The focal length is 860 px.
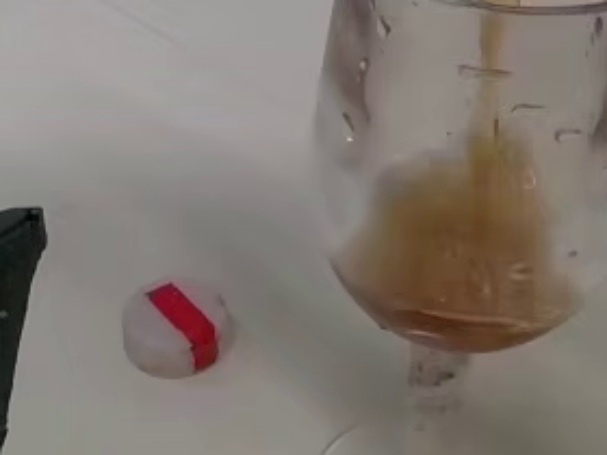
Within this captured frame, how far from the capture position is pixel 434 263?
0.19 m

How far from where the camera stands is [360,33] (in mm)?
168

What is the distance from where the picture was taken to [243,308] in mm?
331

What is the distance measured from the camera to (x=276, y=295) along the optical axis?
1.107 feet

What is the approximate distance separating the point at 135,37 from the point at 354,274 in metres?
0.35

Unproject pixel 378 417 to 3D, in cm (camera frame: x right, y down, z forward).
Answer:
(2.5, 6.3, 29.3)

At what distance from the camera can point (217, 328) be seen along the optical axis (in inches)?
12.54

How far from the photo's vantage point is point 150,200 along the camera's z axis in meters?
0.38

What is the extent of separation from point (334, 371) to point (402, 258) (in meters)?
0.13

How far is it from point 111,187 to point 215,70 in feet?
0.39

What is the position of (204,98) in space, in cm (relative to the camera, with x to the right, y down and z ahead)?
(-5.3, -7.0, 45.3)

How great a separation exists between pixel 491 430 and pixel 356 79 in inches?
6.22

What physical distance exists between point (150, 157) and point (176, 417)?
156 mm

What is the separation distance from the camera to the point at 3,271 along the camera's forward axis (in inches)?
3.41

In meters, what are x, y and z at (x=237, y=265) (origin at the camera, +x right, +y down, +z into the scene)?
(-0.027, 0.015, 0.351)

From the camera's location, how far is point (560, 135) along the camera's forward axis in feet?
0.55

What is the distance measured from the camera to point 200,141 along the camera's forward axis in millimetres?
420

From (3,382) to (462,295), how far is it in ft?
0.40
